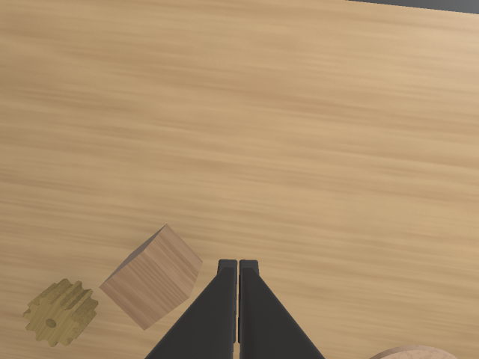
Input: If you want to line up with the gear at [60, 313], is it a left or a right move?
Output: Left
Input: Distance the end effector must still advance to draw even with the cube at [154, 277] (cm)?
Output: 2.6 centimetres
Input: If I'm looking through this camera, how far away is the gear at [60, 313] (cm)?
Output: 16.6 centimetres
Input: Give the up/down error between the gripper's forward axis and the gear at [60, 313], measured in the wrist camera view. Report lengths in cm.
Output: Down 6.4 centimetres
